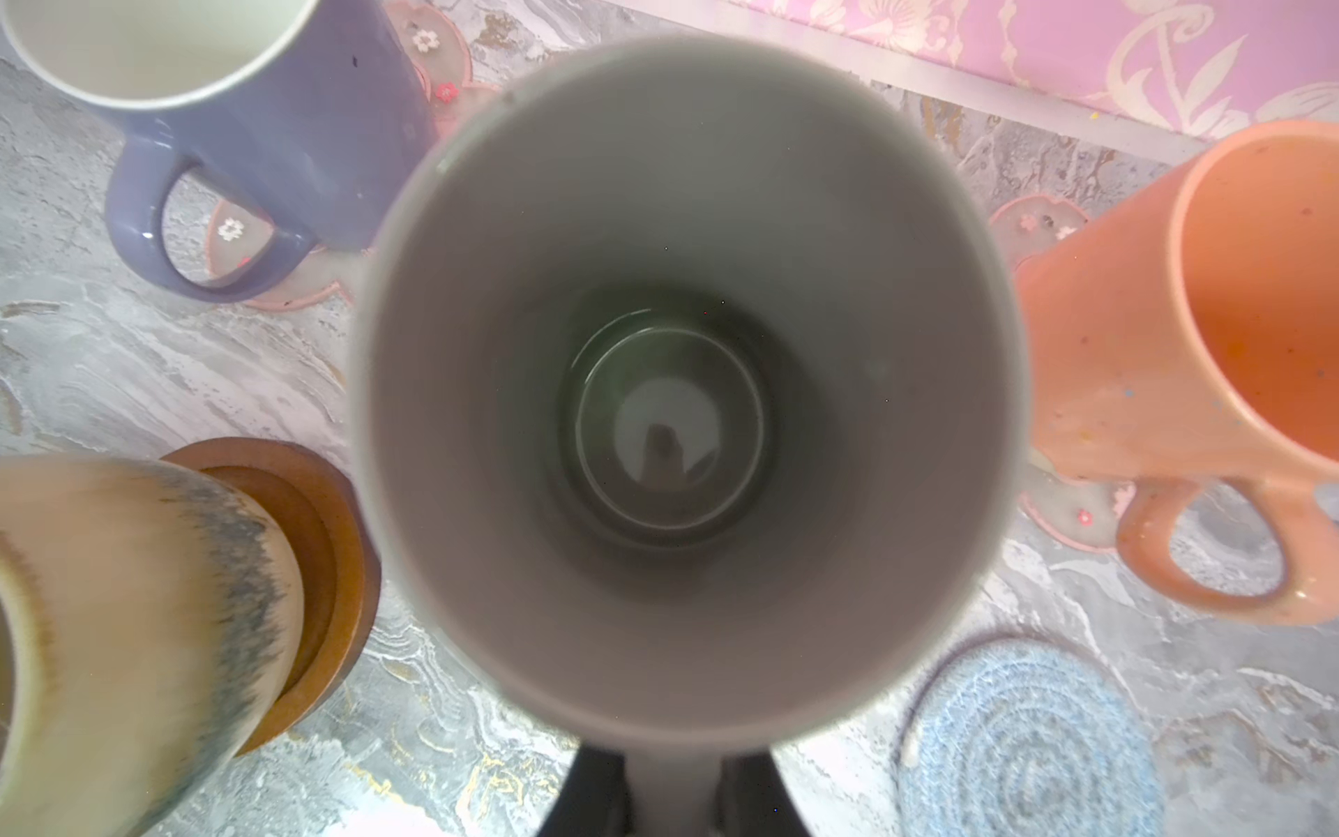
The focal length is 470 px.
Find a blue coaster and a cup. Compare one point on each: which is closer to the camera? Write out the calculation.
Blue coaster: at (1025, 745), depth ≈ 18.6 cm
Cup: at (1183, 303), depth ≈ 11.7 cm
Compare the depths: 11.7 < 18.6
Closer: cup
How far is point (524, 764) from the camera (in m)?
0.182
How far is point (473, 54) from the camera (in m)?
0.228
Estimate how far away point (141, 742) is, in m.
0.108
